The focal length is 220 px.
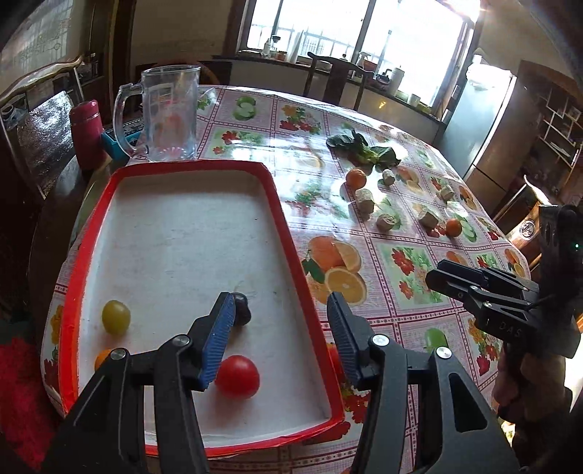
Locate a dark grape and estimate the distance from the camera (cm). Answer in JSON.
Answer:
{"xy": [241, 309], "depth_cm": 16.4}

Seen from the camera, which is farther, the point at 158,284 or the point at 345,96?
the point at 345,96

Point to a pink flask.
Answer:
(87, 132)

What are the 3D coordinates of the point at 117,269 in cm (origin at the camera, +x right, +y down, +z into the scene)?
(-15.7, 3.0, 17.5)

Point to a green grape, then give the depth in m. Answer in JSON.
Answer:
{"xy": [116, 317], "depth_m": 0.131}

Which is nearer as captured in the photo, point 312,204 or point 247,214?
point 247,214

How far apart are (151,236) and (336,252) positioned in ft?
0.67

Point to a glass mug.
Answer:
[171, 113]

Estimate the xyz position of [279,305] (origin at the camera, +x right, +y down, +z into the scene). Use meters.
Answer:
(0.000, 0.058, 0.192)

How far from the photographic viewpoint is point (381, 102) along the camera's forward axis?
4.422 feet

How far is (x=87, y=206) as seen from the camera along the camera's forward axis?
220mm

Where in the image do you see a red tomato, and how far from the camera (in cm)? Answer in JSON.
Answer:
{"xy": [238, 376], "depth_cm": 12.4}

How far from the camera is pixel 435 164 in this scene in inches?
19.83

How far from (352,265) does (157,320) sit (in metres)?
0.20

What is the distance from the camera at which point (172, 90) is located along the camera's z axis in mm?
208

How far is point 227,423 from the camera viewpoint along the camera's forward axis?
0.386 feet

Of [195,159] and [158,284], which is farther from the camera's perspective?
[195,159]

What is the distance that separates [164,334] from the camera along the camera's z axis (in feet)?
0.49

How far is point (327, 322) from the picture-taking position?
0.19 metres

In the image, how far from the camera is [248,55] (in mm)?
1168

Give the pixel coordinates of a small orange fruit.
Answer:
(102, 358)

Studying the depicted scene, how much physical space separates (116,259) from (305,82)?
160.4cm

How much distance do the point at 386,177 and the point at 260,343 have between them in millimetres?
366
